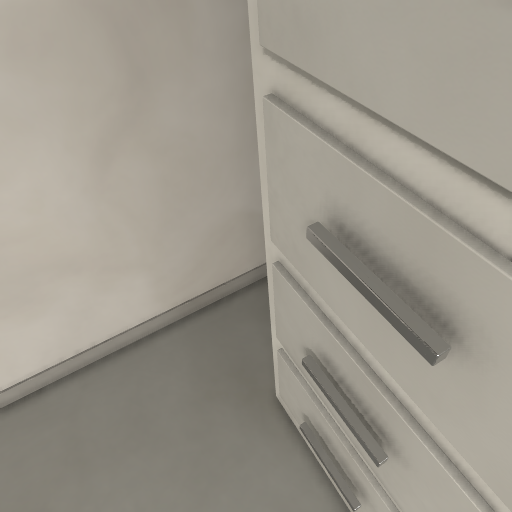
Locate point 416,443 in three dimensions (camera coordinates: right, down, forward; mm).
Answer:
(213, 249, 536)

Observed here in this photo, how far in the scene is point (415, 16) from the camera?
10.76 inches

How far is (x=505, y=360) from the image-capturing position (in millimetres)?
333

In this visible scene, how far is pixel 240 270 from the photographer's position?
5.043 feet

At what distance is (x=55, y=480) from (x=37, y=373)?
1.106 feet

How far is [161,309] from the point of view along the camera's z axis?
1.444 meters

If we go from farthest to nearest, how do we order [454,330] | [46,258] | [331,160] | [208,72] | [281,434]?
[281,434] > [46,258] > [208,72] > [331,160] > [454,330]

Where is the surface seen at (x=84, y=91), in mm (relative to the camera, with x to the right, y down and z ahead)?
(-369, -354, 868)

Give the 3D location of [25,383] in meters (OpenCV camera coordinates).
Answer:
(-0.750, 0.415, 1.314)

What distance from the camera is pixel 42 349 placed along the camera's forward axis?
127.3 cm

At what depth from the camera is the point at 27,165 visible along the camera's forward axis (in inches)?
35.56

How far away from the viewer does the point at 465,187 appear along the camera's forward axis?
0.314m

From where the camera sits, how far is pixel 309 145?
46.0 centimetres

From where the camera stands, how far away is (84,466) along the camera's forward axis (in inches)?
46.83

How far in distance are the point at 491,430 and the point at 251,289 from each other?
1.230 m

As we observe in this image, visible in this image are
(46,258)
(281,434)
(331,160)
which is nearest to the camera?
(331,160)

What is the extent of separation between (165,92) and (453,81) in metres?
0.819

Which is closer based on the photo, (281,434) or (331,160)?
(331,160)

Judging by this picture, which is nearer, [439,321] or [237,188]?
[439,321]

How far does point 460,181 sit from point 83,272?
1081 mm

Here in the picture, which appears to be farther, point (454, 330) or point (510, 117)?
point (454, 330)

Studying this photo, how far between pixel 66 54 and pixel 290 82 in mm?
577

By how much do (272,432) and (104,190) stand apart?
84.7 cm
